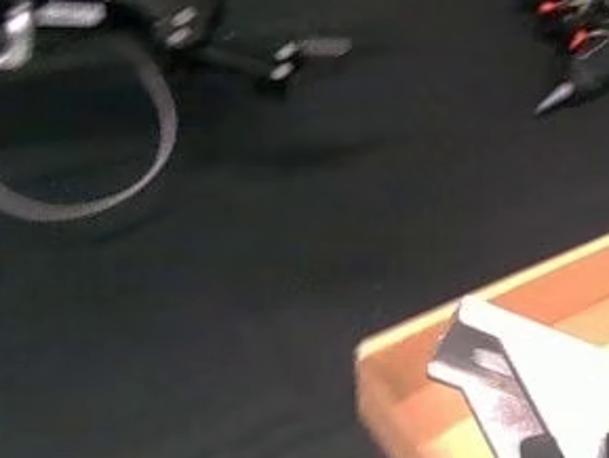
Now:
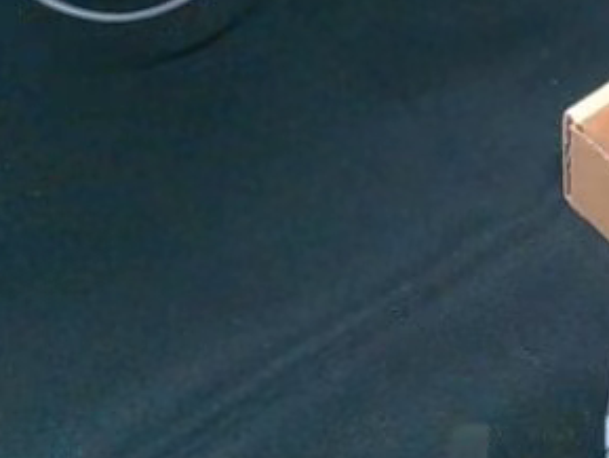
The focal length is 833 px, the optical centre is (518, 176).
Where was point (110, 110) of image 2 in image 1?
[23, 281]
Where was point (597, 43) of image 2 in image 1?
[420, 285]
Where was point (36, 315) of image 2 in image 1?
out of view
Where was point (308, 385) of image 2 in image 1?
out of view
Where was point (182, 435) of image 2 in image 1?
out of view
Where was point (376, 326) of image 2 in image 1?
out of view
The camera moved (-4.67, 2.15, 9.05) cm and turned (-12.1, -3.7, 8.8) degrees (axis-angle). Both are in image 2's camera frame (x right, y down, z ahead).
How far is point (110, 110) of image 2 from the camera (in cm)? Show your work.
Match in image 1: (23, 281)
Lens distortion: too large to triangulate
Depth by eye ≈ 28.5 cm
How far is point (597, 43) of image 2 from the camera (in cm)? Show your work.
Match in image 1: (420, 285)
Lens distortion: small
Corrected for the turn = (420, 285) rotated by (12.1, 3.7, -8.8) degrees = (479, 118)
Disparity in x = 479 − 597 = -118 px
Pixels from centre = 479 − 518 = -39 px
Depth = (focal length × move right − pixels from centre × move ahead) / disparity = (833 × (-4.67) − (-39) × 9.05) / (-118) = (-3890.11 − (-352.95)) / (-118) = -3537.16 / (-118) = 30.0 cm
